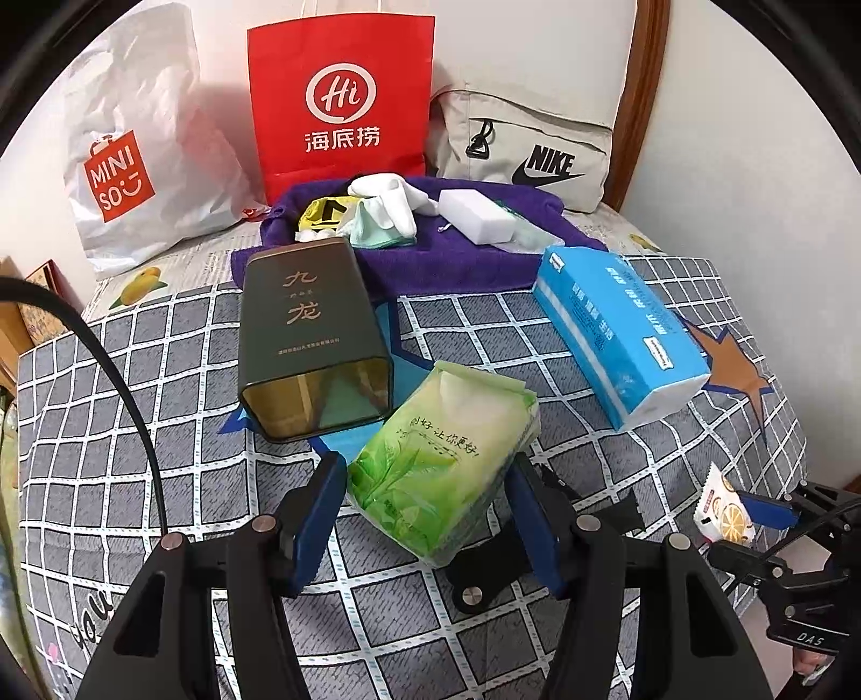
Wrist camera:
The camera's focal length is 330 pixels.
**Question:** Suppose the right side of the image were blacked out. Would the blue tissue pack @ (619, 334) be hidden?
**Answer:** Yes

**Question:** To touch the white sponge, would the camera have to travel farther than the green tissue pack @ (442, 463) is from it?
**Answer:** Yes

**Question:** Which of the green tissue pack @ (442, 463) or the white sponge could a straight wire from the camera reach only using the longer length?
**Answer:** The white sponge

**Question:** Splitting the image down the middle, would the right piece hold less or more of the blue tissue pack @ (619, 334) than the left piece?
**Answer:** More

